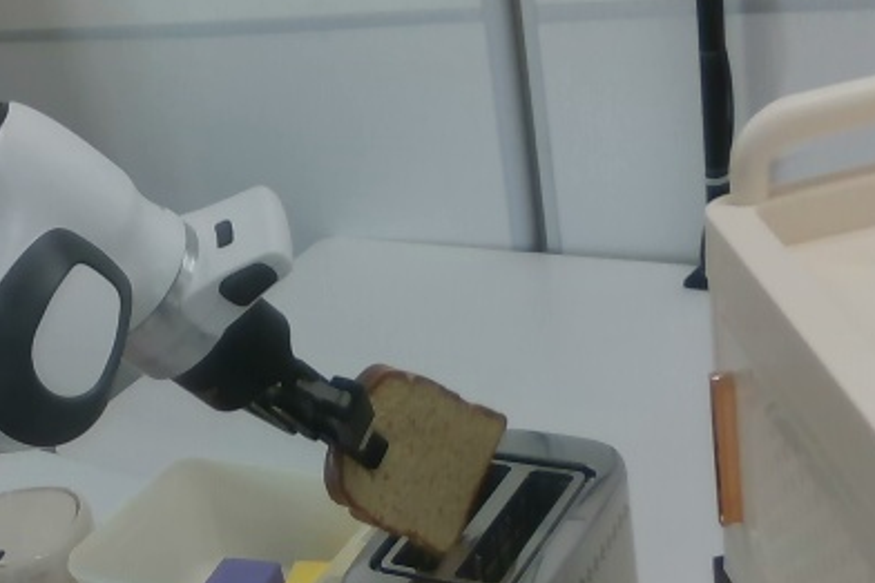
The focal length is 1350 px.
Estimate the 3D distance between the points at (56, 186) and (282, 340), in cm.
18.3
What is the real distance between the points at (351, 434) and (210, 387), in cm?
9.9
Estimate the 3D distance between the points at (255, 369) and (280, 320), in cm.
3.9
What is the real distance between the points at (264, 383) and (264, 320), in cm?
3.8
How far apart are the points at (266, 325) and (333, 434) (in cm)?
10.2
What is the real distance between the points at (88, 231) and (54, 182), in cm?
3.1
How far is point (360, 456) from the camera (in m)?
0.916
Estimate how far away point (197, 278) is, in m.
0.763
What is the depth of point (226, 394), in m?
0.824
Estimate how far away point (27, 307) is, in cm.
67.8
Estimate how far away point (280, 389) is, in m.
0.838
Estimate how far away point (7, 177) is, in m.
0.688
